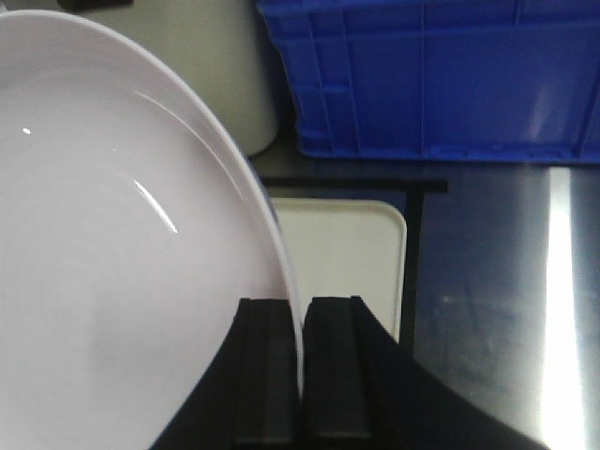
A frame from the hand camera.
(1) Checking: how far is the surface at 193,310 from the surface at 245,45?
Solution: Best guess: 346 mm.
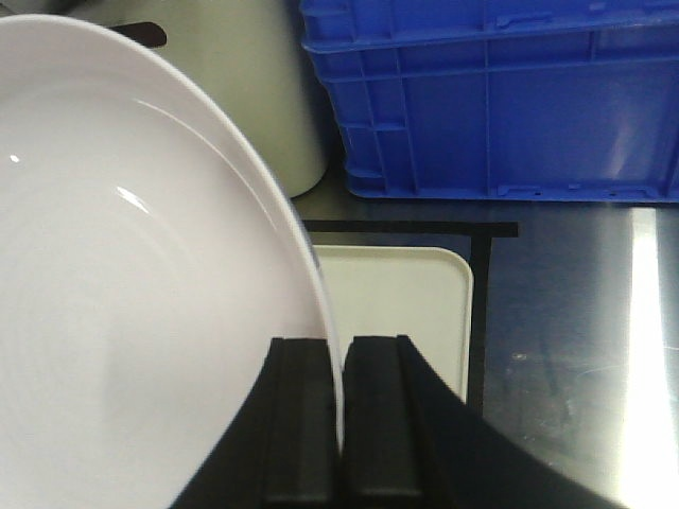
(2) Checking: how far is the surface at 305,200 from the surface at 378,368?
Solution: Best guess: 452 mm.
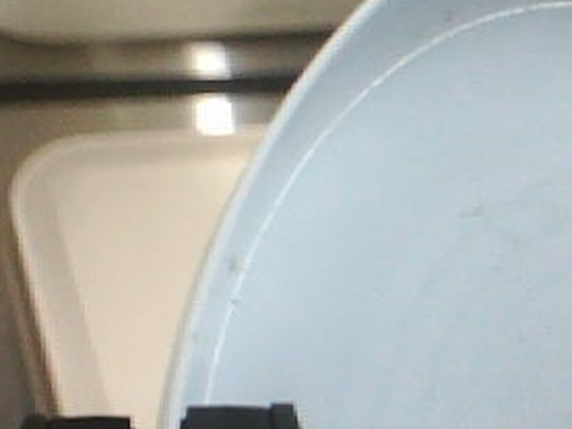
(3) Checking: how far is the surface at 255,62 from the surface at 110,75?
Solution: Best guess: 70 mm.
